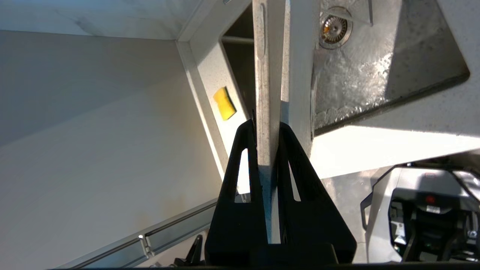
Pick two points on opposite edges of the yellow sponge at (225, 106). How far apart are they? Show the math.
Physical span ≈ 10.1 cm
Edge pixels: (217, 90), (230, 117)
Span in pixels = √((230 - 217)² + (117 - 90)²) = 30 px
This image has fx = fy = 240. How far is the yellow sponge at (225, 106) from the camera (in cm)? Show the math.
Distance from the camera = focal length · physical span / span in pixels = 240 · 10.1 / 30 = 80.8 cm
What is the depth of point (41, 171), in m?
0.56
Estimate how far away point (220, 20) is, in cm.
74.7
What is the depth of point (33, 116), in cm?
57.4
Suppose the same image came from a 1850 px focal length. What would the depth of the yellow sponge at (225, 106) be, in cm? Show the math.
Distance from the camera = focal length · physical span / span in pixels = 1850 · 10.1 / 30 = 622.8 cm
